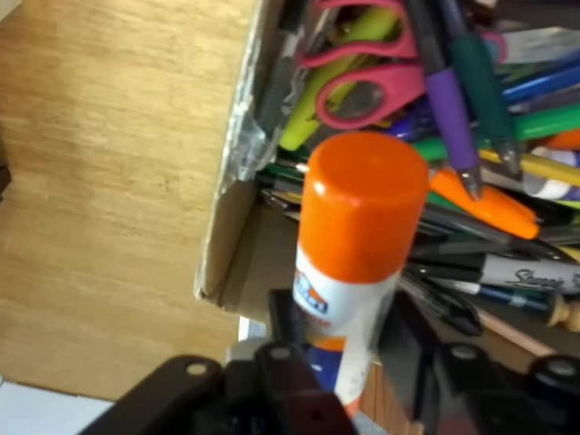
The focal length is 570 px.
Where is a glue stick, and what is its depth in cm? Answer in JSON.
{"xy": [366, 190], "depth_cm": 12.0}
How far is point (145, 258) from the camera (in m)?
1.90
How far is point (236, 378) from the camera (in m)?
0.13
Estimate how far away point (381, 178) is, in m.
0.12
